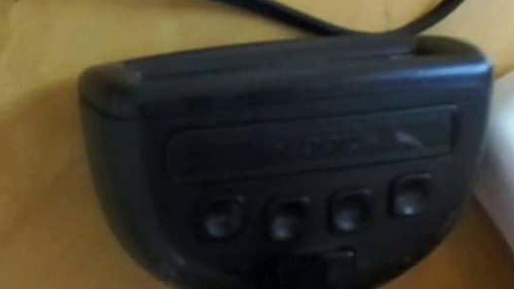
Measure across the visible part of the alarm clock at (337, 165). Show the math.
Real size ≈ 8.5 cm
Opposite edges: (97, 195), (481, 148)
Size in the image = √((481 − 97)² + (195 − 148)²) = 387 px
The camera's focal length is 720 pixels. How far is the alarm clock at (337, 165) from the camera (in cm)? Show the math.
Distance from the camera = focal length × real size / size in the image = 720 × 8.5 / 387 = 15.8 cm
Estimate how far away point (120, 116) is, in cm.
14.3
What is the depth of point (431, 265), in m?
0.217
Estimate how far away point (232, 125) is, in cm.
14.5
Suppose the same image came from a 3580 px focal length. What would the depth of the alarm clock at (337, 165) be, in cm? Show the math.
Distance from the camera = focal length × real size / size in the image = 3580 × 8.5 / 387 = 78.6 cm
